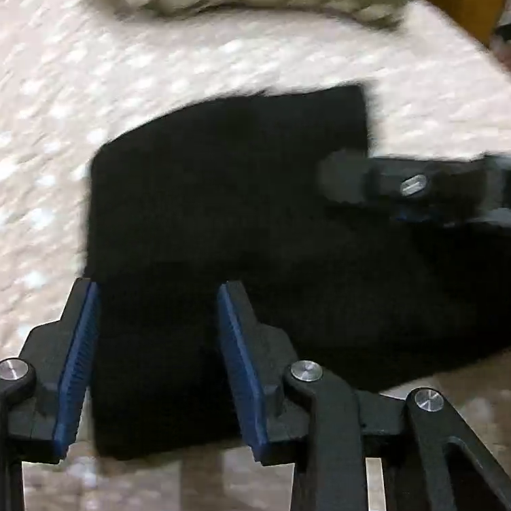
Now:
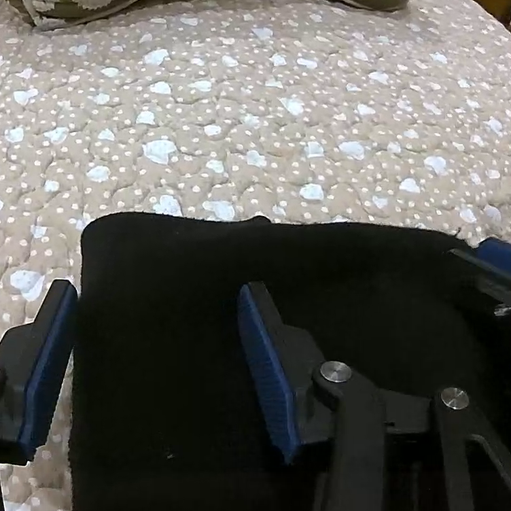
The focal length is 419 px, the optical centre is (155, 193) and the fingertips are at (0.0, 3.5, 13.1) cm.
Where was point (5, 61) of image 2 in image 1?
[112, 39]
